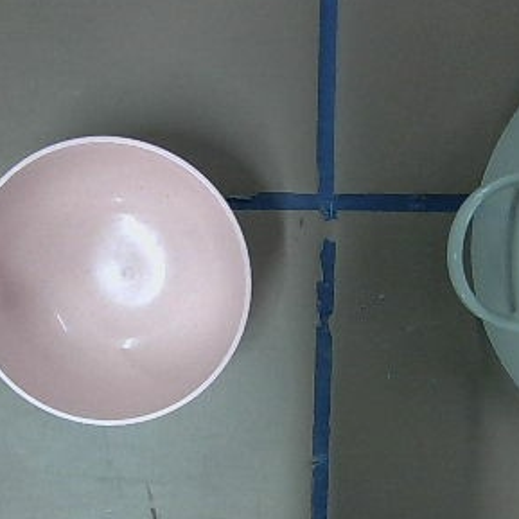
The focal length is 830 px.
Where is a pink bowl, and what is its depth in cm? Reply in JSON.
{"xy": [108, 266], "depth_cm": 48.4}
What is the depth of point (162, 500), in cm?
51.2
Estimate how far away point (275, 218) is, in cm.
48.5
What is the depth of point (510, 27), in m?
0.466
